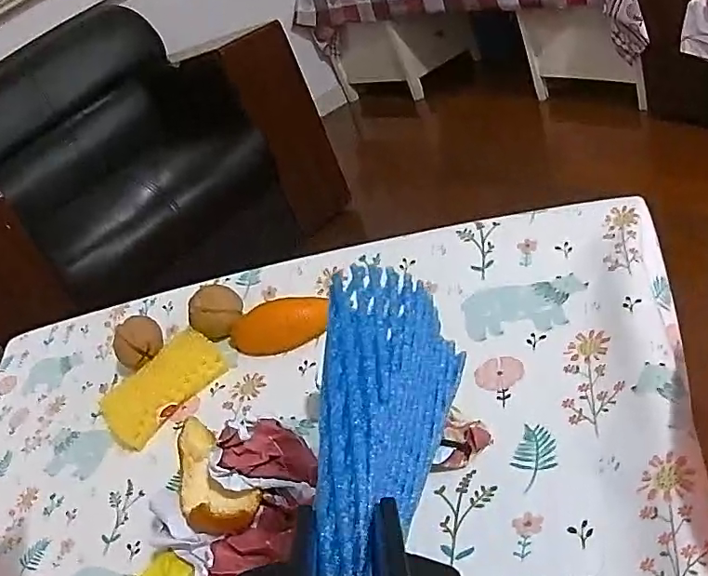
Prompt: How far is pixel column 282, row 160 from me, looking through this camera? No need to be exact. Reply in plain English.
Response: From where the picture was taken, pixel column 282, row 160 is about 51 in away.

Prompt: Is it the case that pixel column 308, row 419 is closer to the camera than pixel column 6, row 329? Yes or no?
Response: yes

Prompt: How long would a straight line from pixel column 133, row 274 to pixel column 282, row 160 be? No need to be exact. Reply in plain English.
Response: The distance of pixel column 133, row 274 from pixel column 282, row 160 is about 17 in.

Prompt: How far is pixel column 37, row 77 from me, looking through this camera? No need to be exact. Reply in plain English.
Response: Pixel column 37, row 77 has a depth from the camera of 54 in.

Prompt: Please estimate how far pixel column 37, row 77 lies from pixel column 83, row 376. No need to be exact. Reply in plain English.
Response: The 3D distance between pixel column 37, row 77 and pixel column 83, row 376 comes to 54 in.

Prompt: Out of pixel column 133, row 274 and pixel column 83, row 376, which one is the farther away? Reply in plain English.
Response: Given pixel column 133, row 274 and pixel column 83, row 376, the farther one from the lens is pixel column 133, row 274.

Prompt: Let me know the depth of pixel column 184, row 167. No need to be exact. Reply in plain English.
Response: From where the picture was taken, pixel column 184, row 167 is about 48 in away.

Prompt: Could you tell me how far apart pixel column 184, row 167 and pixel column 6, row 329 really are? No need to be exact. Reply in plain English.
Response: Measured point to point, pixel column 184, row 167 and pixel column 6, row 329 are 20 in apart.

